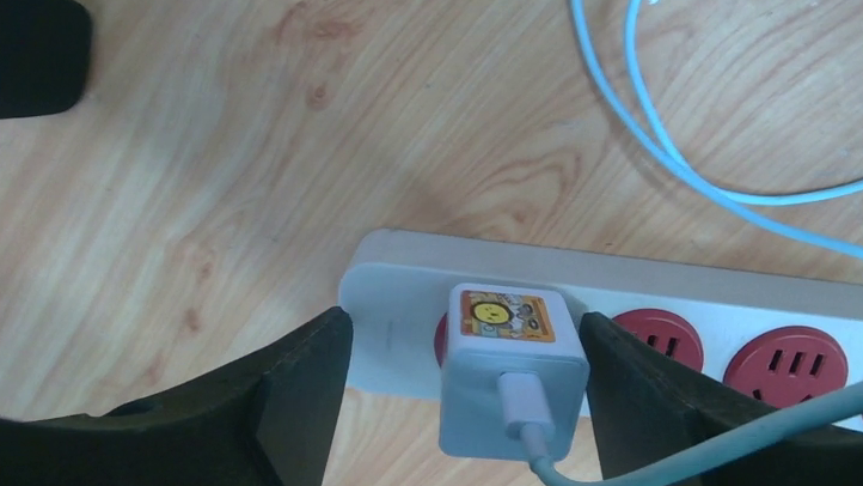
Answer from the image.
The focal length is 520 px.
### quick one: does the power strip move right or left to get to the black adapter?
Left

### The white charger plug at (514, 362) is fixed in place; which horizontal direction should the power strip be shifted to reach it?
Left

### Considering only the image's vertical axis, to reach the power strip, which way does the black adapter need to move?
Down

